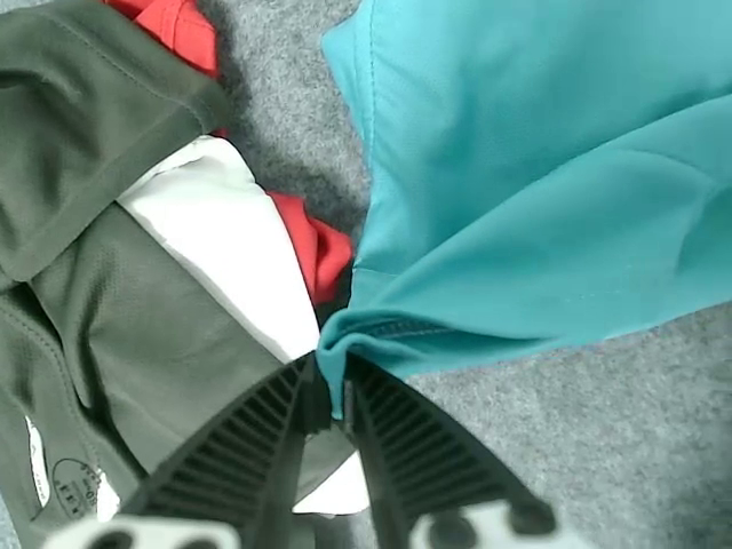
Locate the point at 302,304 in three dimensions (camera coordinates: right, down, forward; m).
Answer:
(-0.017, 0.011, 0.159)

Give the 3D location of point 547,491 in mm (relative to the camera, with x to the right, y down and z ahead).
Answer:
(67, 79, 186)

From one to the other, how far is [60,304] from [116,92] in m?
0.070

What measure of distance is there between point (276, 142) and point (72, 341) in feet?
0.311

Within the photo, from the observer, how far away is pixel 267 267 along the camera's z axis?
159mm

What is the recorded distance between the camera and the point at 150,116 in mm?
162

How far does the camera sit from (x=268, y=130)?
185mm

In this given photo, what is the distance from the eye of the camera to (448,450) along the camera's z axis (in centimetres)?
9.3

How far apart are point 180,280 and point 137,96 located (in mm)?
59

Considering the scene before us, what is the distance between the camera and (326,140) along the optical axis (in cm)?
18.3

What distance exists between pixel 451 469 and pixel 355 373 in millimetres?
39

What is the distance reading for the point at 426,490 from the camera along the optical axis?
8.5cm

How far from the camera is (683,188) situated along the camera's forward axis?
139 mm

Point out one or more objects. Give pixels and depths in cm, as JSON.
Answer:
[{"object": "red shirt", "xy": [323, 246], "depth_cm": 16.8}, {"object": "white shirt", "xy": [229, 251], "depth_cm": 16.0}]

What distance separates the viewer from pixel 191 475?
0.288 ft
